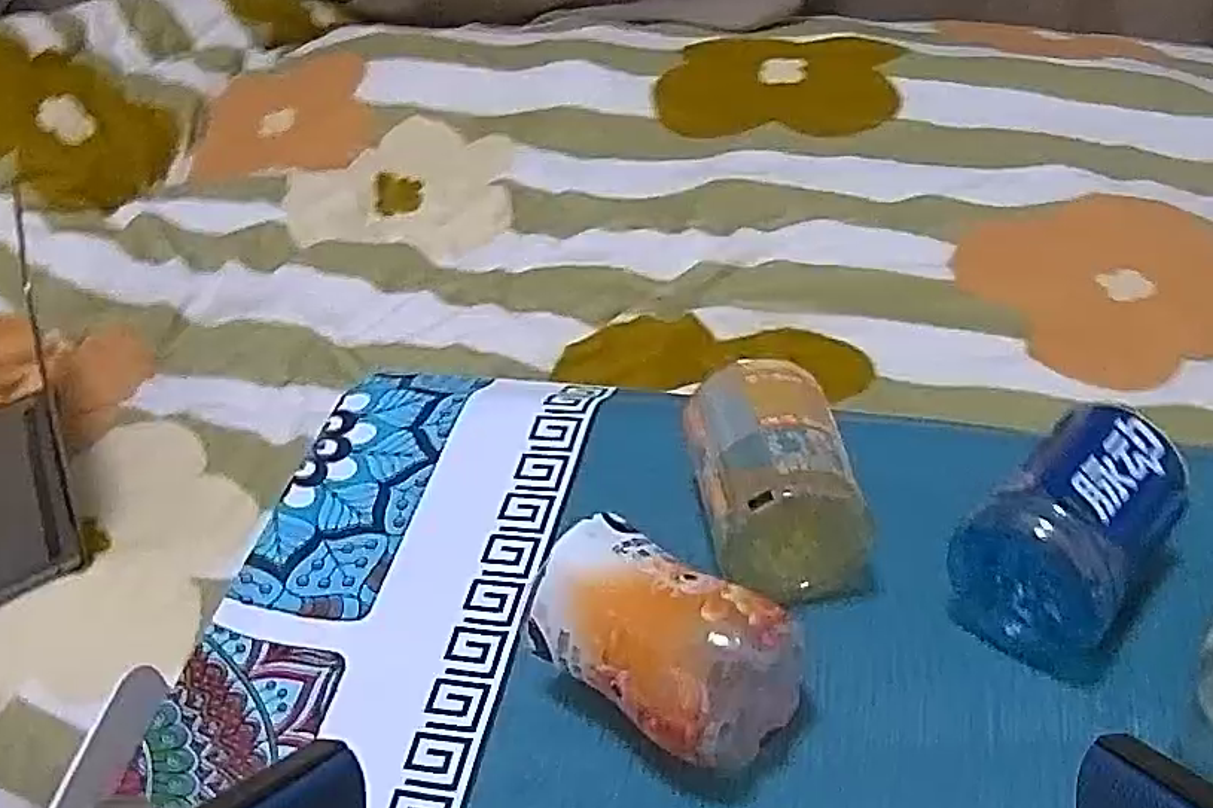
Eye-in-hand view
<question>Suppose I flip the picture like a mirror. Where does the blue cup at (1064, 530) land relative to the yellow cup at (777, 478): right or left? Answer in JSON.</question>
<answer>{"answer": "left"}</answer>
<question>With y measured downward from the top of the image, whose center has the higher y number, the blue cup at (1064, 530) or the orange cup at (670, 664)? Answer in JSON.</question>
<answer>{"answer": "the orange cup"}</answer>
<question>In a horizontally flipped copy of this photo, which side of the blue cup at (1064, 530) would the orange cup at (670, 664) be on: left or right? Answer in JSON.</question>
<answer>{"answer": "right"}</answer>
